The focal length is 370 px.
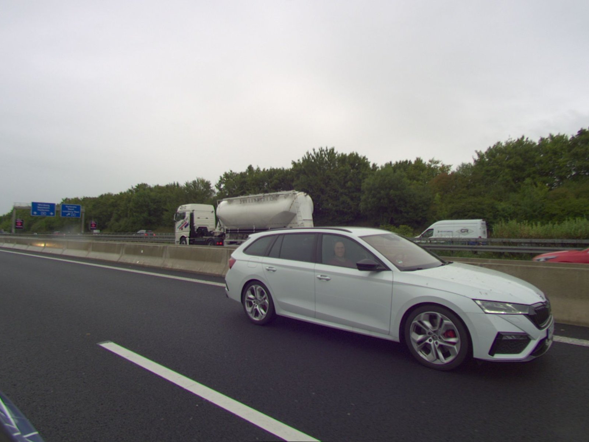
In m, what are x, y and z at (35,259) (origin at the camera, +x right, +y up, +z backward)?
(-13.36, -1.90, -18.90)

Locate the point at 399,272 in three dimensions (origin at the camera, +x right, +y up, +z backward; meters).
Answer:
(1.33, -0.63, -4.65)

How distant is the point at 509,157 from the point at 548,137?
440cm

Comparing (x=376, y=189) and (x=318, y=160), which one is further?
(x=318, y=160)

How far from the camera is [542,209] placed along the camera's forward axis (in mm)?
37254

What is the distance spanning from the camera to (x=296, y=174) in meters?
61.2

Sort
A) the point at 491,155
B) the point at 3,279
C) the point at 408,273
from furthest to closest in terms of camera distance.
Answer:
the point at 491,155
the point at 3,279
the point at 408,273

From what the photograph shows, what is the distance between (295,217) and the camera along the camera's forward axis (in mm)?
20765

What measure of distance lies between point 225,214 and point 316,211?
10.5 meters

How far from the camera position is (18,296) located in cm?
811

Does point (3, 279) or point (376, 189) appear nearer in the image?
point (3, 279)

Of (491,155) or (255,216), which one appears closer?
(255,216)

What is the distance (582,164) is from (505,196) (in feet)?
24.8

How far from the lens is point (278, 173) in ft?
223

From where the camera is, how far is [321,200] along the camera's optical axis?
65.9 feet

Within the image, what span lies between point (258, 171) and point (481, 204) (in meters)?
40.7

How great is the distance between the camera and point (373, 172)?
5363 centimetres

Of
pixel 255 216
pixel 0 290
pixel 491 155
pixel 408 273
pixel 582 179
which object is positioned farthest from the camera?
pixel 491 155

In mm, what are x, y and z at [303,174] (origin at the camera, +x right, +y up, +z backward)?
(1530, 7436, -60608)

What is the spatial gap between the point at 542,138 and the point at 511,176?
6.39 meters

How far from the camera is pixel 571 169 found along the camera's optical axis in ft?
131

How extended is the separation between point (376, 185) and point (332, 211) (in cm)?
2747

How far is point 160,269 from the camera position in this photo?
13058 millimetres
